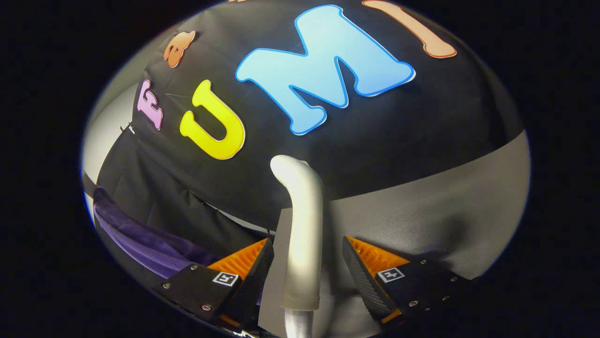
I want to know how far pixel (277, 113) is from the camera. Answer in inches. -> 14.8 inches
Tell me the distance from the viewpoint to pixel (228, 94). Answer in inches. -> 13.7 inches
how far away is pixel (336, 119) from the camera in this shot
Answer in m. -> 0.351 meters
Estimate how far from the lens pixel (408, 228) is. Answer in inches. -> 5.1 inches
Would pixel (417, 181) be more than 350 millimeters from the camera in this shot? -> no
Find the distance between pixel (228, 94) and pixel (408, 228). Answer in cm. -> 52.1 centimeters
